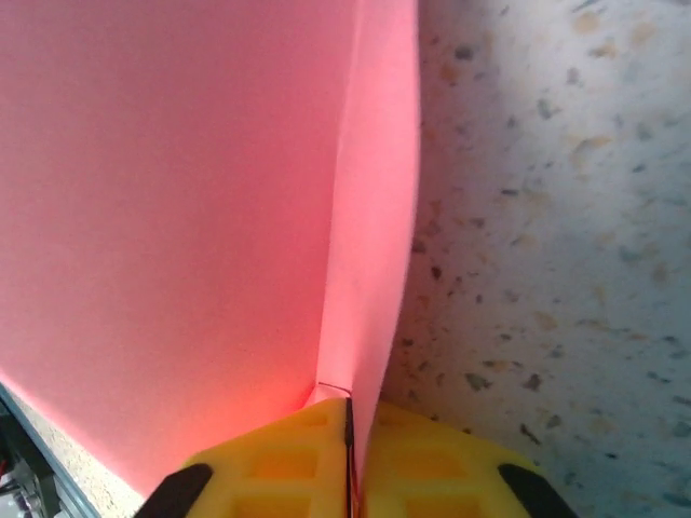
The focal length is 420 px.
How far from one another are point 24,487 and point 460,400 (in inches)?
17.73

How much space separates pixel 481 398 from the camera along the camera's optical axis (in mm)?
76

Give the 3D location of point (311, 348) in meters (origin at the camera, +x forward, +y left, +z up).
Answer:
(0.099, 0.008, -0.020)

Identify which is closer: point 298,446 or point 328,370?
point 298,446

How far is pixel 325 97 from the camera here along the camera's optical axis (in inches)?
3.10

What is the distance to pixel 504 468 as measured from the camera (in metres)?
0.06

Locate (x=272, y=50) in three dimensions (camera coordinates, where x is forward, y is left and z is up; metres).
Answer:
(0.075, 0.013, 0.038)

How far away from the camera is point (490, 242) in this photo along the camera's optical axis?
0.223ft

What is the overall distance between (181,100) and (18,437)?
0.40 metres

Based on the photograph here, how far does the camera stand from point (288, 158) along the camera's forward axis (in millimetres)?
82

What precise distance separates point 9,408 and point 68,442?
0.480 feet

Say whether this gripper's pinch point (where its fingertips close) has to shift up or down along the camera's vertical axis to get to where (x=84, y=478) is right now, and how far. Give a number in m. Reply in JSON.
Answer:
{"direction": "down", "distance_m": 0.103}

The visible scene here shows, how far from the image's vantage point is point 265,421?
103 mm

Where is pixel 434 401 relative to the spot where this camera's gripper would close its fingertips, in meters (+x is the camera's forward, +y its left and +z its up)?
(-0.010, -0.016, 0.007)

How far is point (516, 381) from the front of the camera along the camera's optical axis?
0.07m

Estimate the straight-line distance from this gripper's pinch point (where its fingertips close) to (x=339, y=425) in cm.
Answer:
1.8

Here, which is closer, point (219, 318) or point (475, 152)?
point (475, 152)

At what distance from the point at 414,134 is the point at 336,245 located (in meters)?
0.03

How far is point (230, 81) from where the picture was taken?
0.08 meters

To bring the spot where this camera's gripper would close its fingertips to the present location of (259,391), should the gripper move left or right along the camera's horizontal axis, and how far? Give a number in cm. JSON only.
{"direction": "left", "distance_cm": 2.2}

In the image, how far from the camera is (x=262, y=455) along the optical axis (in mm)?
68

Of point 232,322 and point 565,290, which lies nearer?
point 565,290

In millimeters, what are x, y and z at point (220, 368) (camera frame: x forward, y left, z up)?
(96, 29, -24)

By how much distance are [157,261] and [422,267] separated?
53 millimetres

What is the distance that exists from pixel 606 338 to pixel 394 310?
33mm
